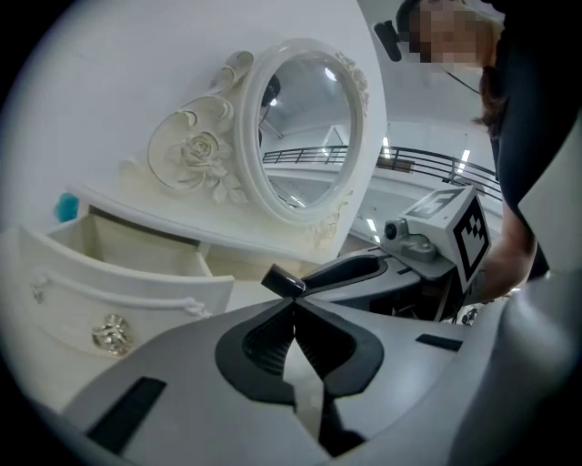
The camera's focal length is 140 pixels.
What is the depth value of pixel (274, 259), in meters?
0.42
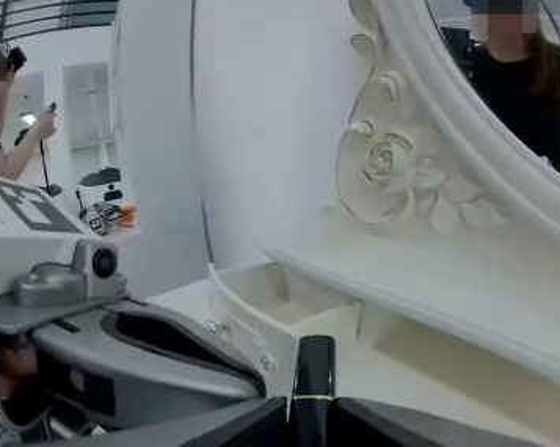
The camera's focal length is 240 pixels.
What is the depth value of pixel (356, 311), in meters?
0.21
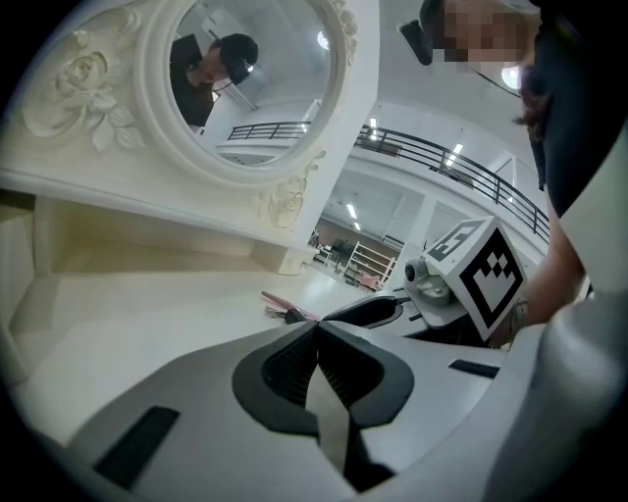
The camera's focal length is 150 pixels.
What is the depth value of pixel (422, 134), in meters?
2.30
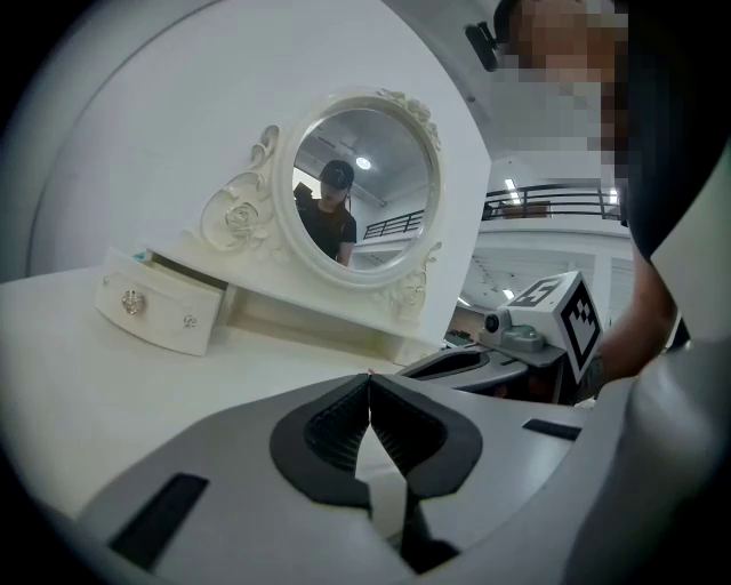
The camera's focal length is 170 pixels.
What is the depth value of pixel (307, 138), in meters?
0.33
